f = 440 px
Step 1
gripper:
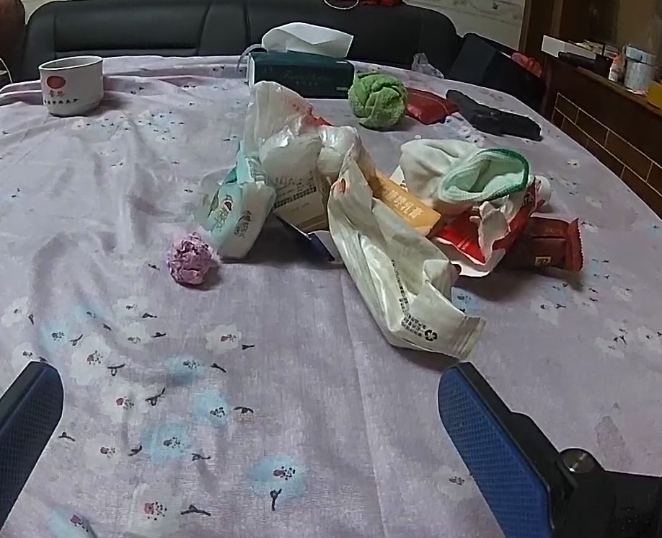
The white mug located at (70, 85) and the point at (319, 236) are 38.1 centimeters apart.
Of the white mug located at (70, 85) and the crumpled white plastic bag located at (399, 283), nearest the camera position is the crumpled white plastic bag.
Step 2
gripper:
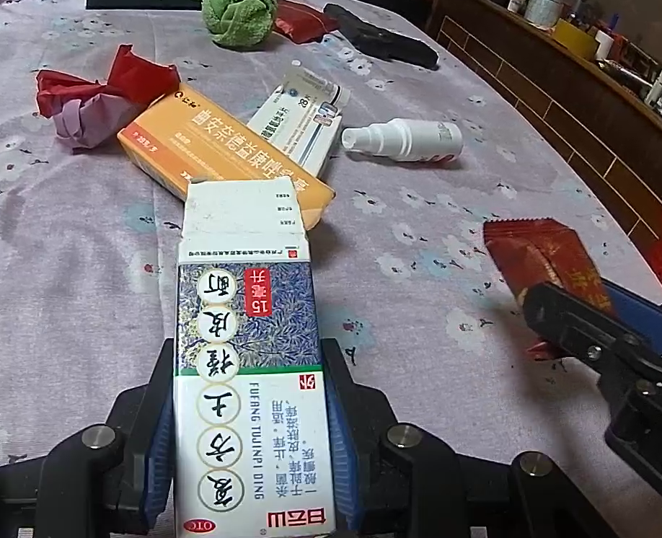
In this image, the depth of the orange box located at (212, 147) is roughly 19.0 centimeters.
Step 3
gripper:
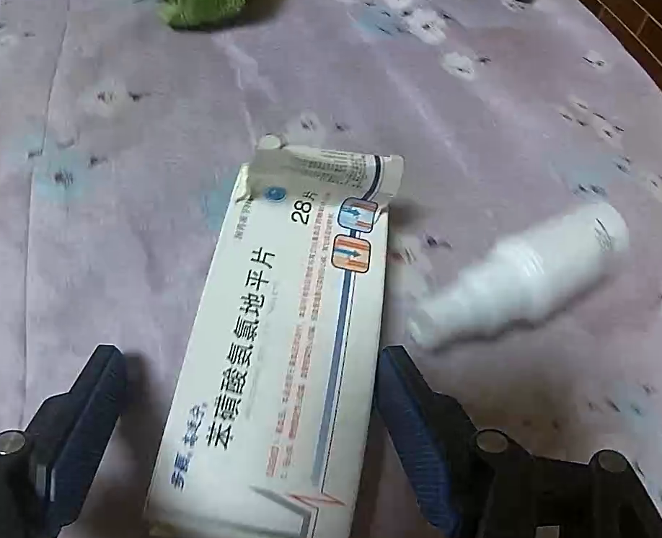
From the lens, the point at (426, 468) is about 8.1 centimeters away.
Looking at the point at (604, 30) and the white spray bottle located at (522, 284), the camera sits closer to the white spray bottle located at (522, 284).
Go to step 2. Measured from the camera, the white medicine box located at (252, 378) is 9.5 centimeters away.
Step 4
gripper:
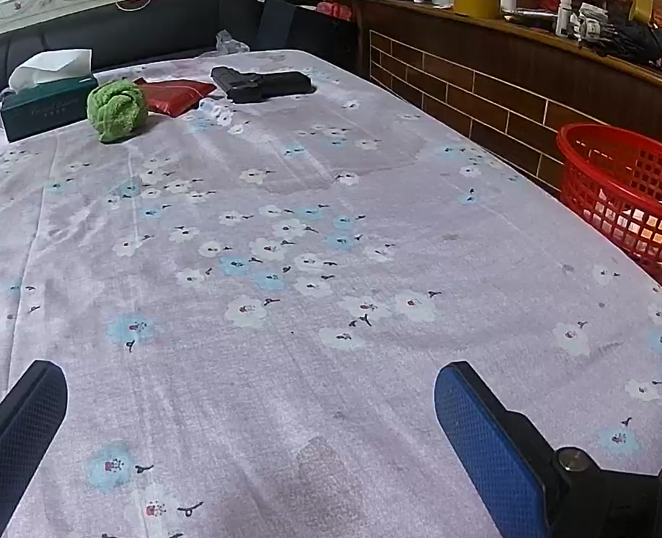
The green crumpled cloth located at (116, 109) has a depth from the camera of 41.7 centimeters.
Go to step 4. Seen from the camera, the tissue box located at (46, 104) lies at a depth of 45.7 centimeters.
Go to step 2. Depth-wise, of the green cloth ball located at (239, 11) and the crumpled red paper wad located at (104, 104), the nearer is the crumpled red paper wad.
